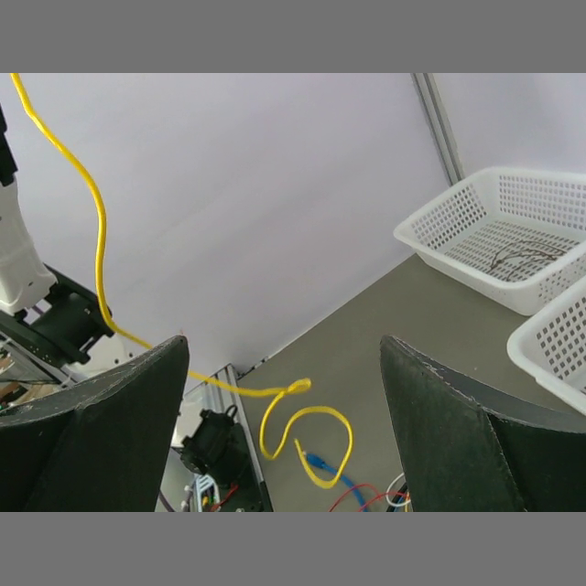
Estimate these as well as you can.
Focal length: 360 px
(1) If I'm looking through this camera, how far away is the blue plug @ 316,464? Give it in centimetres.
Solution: 55.6 cm
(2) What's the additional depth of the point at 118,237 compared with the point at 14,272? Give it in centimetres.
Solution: 33.5 cm
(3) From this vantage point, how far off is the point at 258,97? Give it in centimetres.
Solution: 69.5 cm
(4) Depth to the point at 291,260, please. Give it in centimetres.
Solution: 84.4 cm
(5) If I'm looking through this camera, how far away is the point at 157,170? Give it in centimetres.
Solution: 69.0 cm
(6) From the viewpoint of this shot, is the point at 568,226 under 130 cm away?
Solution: yes
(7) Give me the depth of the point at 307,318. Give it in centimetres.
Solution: 91.6 cm
